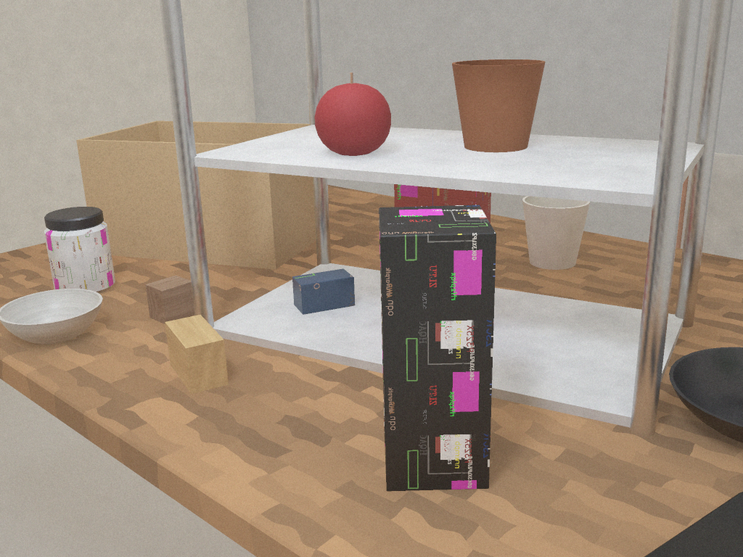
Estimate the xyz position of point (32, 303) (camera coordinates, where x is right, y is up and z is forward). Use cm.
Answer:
(-38.8, -2.9, 86.4)

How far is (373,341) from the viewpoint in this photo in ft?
2.560

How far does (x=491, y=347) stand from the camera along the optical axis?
514mm

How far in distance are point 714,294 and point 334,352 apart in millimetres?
477

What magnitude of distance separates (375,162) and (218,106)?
362.1 cm

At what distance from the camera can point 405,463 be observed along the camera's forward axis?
0.544 metres

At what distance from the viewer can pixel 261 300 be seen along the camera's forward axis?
902 millimetres

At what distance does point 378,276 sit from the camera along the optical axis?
3.190 feet

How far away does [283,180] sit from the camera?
1.039m

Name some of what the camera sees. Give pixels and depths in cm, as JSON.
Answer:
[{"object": "jar", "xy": [79, 249], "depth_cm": 93.2}]

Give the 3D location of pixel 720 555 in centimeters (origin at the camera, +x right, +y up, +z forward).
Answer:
(21.6, -17.1, 46.7)

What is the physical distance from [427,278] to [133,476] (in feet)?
6.131

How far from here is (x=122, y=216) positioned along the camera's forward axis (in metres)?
1.094

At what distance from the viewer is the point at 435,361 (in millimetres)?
517

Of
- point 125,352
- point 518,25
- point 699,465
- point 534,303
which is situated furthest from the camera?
point 518,25

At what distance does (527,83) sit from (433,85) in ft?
9.161

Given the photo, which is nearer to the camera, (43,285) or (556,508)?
(556,508)

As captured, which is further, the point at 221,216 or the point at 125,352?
the point at 221,216
